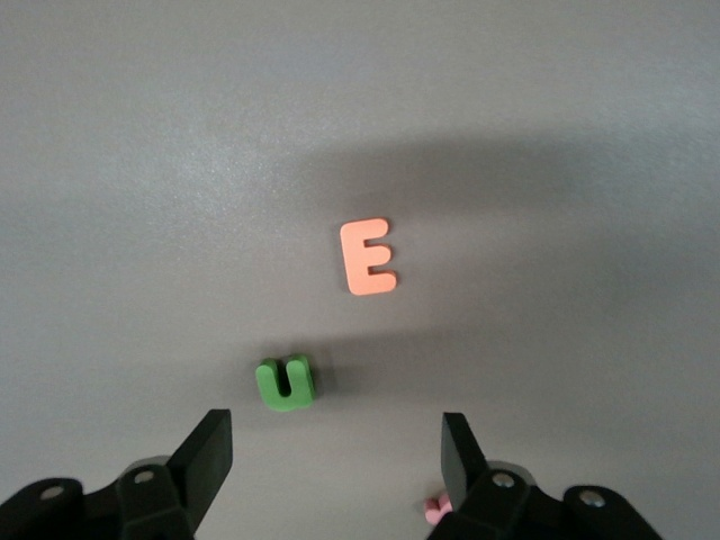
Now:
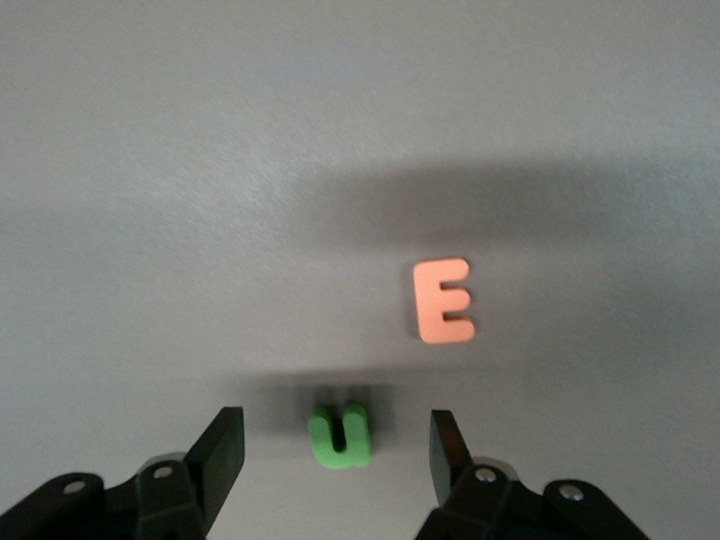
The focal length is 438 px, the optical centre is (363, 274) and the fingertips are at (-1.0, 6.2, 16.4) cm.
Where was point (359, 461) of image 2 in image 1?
[303, 404]
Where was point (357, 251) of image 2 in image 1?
[291, 216]
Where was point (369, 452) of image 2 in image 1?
[312, 395]
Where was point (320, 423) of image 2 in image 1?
[265, 371]
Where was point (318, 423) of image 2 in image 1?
[264, 371]
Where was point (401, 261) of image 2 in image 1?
[329, 223]
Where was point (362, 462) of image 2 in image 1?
[306, 405]
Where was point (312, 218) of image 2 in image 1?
[256, 191]
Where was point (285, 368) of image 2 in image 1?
[235, 328]
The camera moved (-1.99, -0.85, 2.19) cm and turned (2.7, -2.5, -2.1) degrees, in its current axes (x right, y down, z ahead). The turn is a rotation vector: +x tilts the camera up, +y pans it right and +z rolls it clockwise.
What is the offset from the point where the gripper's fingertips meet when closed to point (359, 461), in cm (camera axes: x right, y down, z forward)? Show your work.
Same point in image 1: (303, 404)
Lens distortion: small
With the camera's turn undone = (303, 404) rotated by (-2.7, 2.5, 2.1) degrees = (316, 424)
Parallax in x = 316 − 359 = -43 px
Pixels from centre = 316 − 363 = -47 px
Depth = (focal length × move right − pixels from centre × move ahead) / parallax = (438 × (-1.99) − (-47) × 2.19) / (-43) = (-871.62 − (-102.93)) / (-43) = -768.69 / (-43) = 17.9 cm
Right of the camera = (x − centre x) × depth / focal length = (359 − 363) × 17.9 / 438 = -0.2 cm
Down from the camera = (y − centre y) × depth / focal length = (461 − 274) × 17.9 / 438 = 7.6 cm
From the fingertips = (right, down, depth) − fingertips = (-0.2, 7.6, 17.9) − (-1.0, 6.2, 16.4) = (0.8, 1.4, 1.5) cm
Is that point where the fingertips would close? maybe
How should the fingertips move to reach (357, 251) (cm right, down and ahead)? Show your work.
Same point in image 1: (291, 216)
Lens distortion: small
With the camera's turn undone = (291, 216) rotated by (-2.7, 2.5, 2.1) degrees = (313, 235)
Parallax in x = 313 − 357 = -44 px
Pixels from centre = 313 − 363 = -50 px
Depth = (focal length × move right − pixels from centre × move ahead) / parallax = (438 × (-1.99) − (-50) × 2.19) / (-44) = (-871.62 − (-109.5)) / (-44) = -762.12 / (-44) = 17.3 cm
Right of the camera = (x − centre x) × depth / focal length = (357 − 363) × 17.3 / 438 = -0.2 cm
Down from the camera = (y − centre y) × depth / focal length = (251 − 274) × 17.3 / 438 = -0.9 cm
From the fingertips = (right, down, depth) − fingertips = (-0.2, -0.9, 17.3) − (-1.0, 6.2, 16.4) = (0.8, -7.1, 0.9) cm
Is that point where the fingertips would close? no
